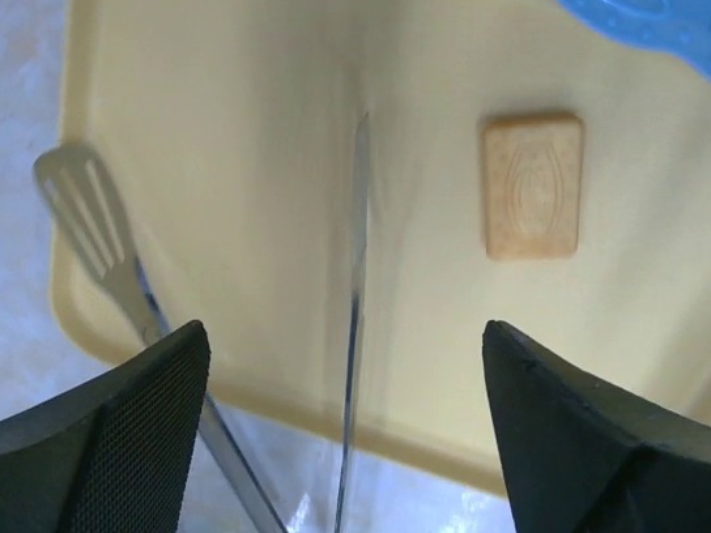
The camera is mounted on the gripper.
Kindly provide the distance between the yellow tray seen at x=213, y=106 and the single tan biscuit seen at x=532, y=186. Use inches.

Roughly 5.1 inches.

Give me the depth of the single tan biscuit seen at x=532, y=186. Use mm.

Roughly 219 millimeters.

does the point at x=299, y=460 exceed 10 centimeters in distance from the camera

Yes.

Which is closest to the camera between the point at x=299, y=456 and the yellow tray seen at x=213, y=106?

The yellow tray seen at x=213, y=106.

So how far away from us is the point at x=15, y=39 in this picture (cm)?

Roughly 22.9 centimeters.

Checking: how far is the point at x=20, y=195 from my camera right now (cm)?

Roughly 26.0 centimeters.

